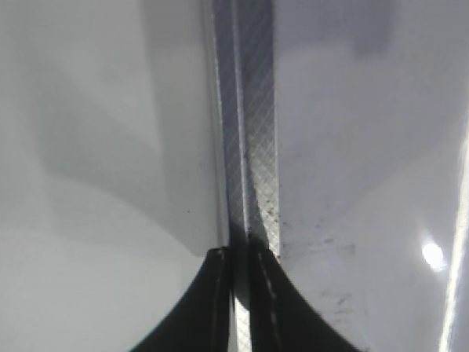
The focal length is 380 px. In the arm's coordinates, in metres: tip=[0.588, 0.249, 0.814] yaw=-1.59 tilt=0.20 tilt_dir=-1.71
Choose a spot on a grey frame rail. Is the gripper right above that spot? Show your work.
Grey frame rail: pixel (252, 117)
Going straight down, the gripper lands at: (237, 276)
Error right in the picture ≈ 0.003 m
Error up in the picture ≈ 0.053 m
Picture right, in the arm's axes = (cos(yaw), sin(yaw)) = (cos(-1.59), sin(-1.59)) = (-0.019, -1.000)
Picture up, in the arm's axes = (-sin(yaw), cos(yaw)) = (1.000, -0.019)
Move = error right × picture right + error up × picture up = 0.003 × (-0.019, -1.000) + 0.053 × (1.000, -0.019) = (0.053, -0.004) m
Target = tip + move = (0.588, 0.249) + (0.053, -0.004) = (0.641, 0.245) m
Length of the move = √(0.053² + (-0.004)²) = 0.053 m
Lined up (within 0.02 m)? 0.053 ≥ 0.02, so no
